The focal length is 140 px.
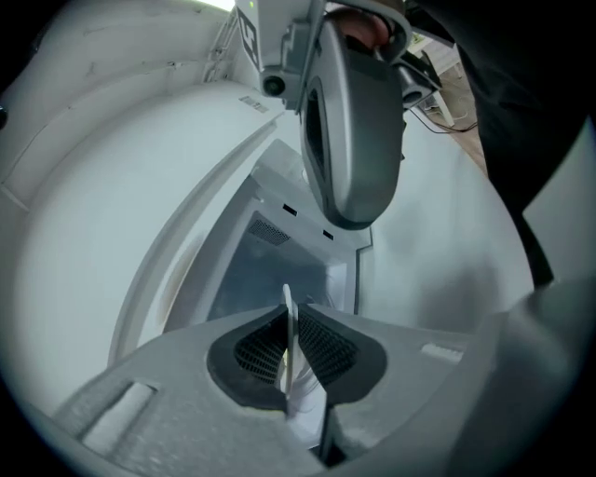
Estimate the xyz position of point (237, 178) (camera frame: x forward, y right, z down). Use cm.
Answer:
(152.7, -68.8, -68.6)

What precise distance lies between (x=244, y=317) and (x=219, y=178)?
1.693 metres

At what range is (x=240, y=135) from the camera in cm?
160.6

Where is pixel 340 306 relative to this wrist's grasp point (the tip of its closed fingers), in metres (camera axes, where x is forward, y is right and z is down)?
(0.106, 0.066, 0.064)

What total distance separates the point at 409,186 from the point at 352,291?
23.5 centimetres

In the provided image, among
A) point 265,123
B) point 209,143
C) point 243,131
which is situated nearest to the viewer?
point 209,143

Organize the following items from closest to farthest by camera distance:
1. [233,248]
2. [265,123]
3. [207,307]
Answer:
1. [207,307]
2. [233,248]
3. [265,123]

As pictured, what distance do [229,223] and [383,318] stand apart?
256 mm

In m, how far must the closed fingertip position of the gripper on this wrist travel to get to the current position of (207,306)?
0.091

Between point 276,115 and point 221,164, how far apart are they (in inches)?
78.98

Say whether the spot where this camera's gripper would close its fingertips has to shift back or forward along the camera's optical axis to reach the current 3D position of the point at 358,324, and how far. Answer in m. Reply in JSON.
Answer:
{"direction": "back", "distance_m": 0.042}

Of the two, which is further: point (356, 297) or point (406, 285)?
point (356, 297)

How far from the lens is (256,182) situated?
18.3 cm

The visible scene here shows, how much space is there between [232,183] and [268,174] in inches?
61.05

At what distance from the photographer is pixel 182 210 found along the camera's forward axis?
1.066 meters

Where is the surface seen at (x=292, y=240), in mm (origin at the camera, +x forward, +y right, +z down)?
(214, -5, 7)

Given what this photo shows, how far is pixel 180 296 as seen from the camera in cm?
9.9

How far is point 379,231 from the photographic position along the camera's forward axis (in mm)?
258

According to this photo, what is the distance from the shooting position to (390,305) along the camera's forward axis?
18.2 cm

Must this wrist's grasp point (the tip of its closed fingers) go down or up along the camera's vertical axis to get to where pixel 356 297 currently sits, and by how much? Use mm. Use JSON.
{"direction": "down", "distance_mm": 62}

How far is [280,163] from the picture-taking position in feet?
0.617

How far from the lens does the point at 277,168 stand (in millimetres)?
183

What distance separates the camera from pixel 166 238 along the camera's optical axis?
0.927 meters

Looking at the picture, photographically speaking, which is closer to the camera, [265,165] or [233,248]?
[233,248]

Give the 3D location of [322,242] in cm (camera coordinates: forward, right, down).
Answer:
(23.1, 4.4, 1.1)

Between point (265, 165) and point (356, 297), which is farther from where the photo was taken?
point (356, 297)

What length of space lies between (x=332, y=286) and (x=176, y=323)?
0.236 meters
